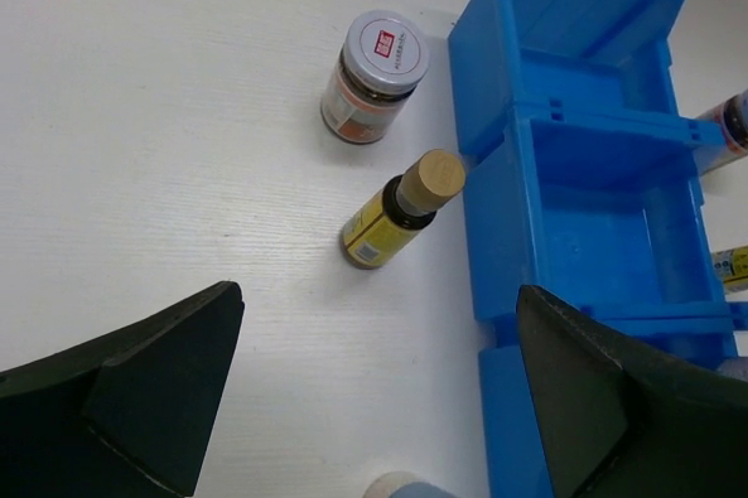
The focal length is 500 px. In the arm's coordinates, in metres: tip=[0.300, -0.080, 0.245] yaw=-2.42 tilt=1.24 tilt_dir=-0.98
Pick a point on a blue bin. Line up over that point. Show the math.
Blue bin: pixel (559, 29)
Spot straight below the gripper: (274, 360)
Gap right in the image ≈ 0.244 m
Gap up in the image ≈ 0.325 m
Image right, in the arm's axes = (cos(yaw), sin(yaw)) = (cos(-2.42), sin(-2.42)) = (-0.751, -0.661)
Image up, in the arm's axes = (-sin(yaw), cos(yaw)) = (0.661, -0.751)
Move = gap right × image right + gap up × image up = 0.244 × (-0.751, -0.661) + 0.325 × (0.661, -0.751) = (0.032, -0.405) m
New position = tip + move = (0.300, -0.080) + (0.032, -0.405) = (0.332, -0.485) m
Length of the move = √(0.032² + (-0.405)²) = 0.406 m
Lined up already (within 0.02 m)? 0.406 ≥ 0.02, so no
